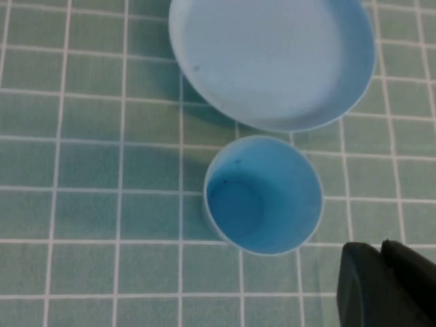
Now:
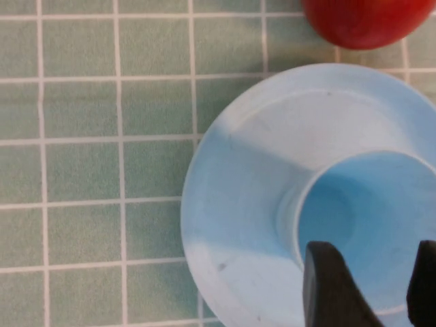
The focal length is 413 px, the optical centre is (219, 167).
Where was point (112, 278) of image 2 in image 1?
[114, 79]
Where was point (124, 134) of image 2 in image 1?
out of view
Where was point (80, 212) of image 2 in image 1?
[94, 30]
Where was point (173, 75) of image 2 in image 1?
out of view
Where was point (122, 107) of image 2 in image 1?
out of view
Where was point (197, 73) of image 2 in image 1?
out of view
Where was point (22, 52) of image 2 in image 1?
out of view
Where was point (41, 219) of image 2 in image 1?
[63, 31]
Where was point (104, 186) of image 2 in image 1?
[113, 15]
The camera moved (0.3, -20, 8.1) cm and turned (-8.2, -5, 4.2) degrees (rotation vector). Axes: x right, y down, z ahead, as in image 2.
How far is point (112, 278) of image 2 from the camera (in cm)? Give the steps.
Same point in image 1: (114, 79)
Lens distortion: small
Corrected for the turn = (114, 79) rotated by (8.2, 5, -4.2) degrees = (140, 24)
Shift in y = 24 - 278 = -254 px
Pixels from centre = 24 - 167 = -143 px
Depth = (focal length × move down - pixels from centre × move ahead) / shift = (413 × (-20) - (-143) × 8.1) / (-254) = (-8260 - (-1158.3)) / (-254) = -7101.7 / (-254) = 28.0 cm
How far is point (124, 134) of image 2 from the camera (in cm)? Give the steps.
Same point in image 1: out of view, so can't triangulate
Estimated depth ≈ 28.9 cm
